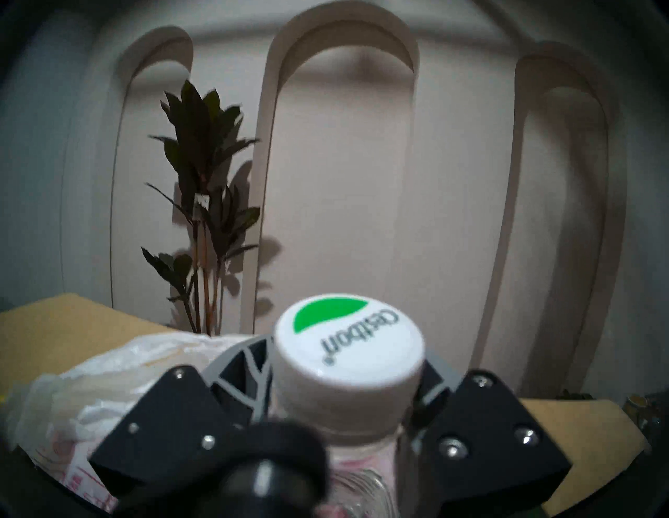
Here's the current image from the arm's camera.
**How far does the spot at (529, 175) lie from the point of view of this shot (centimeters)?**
130.7 cm.

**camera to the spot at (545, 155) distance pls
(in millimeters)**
1275 mm.

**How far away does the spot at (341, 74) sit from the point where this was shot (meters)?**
1.388 m.

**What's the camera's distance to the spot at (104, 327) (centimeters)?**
40.4 cm.

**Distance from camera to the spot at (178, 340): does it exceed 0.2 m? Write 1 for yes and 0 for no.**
1

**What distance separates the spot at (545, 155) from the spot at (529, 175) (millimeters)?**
172 mm.

